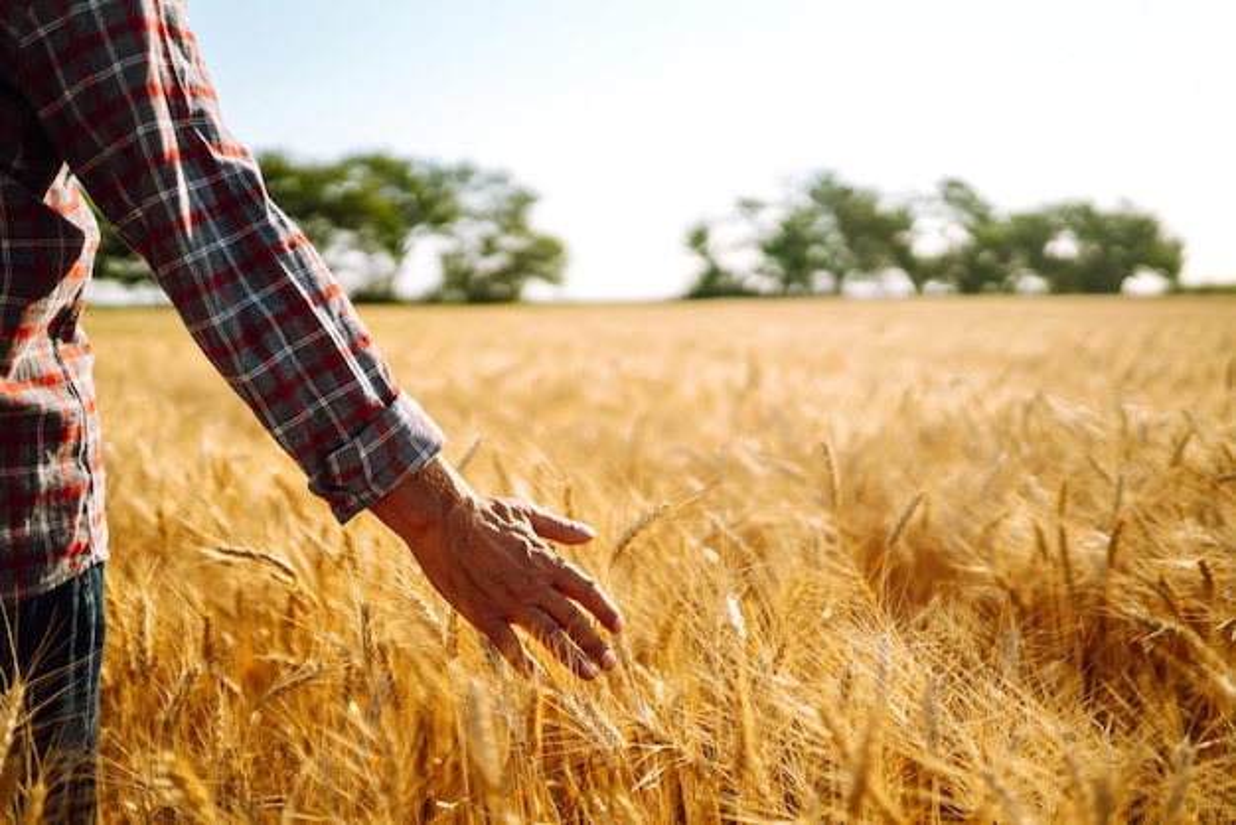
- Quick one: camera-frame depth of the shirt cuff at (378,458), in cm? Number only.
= 61.9
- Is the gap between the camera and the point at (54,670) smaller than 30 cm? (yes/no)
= No.
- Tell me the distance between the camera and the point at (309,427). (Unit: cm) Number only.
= 61.5
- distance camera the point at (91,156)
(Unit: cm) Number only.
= 57.3
